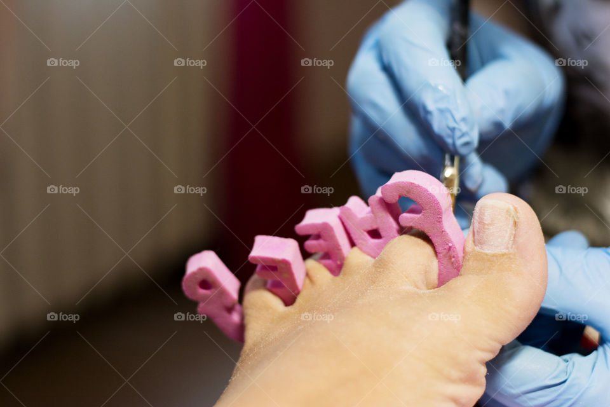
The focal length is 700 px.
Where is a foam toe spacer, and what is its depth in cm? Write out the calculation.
Location: (429, 217)
Edges: (403, 171), (459, 273)
Size in pixels = √((459 − 403)² + (273 − 171)²) = 116 px
True size ≈ 3.3 cm
Distance = focal length × true size / size in pixels = 700 × 3.3 / 116 = 19.9 cm
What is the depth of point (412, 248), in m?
0.204
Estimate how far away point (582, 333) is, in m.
0.235
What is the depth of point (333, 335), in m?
0.188
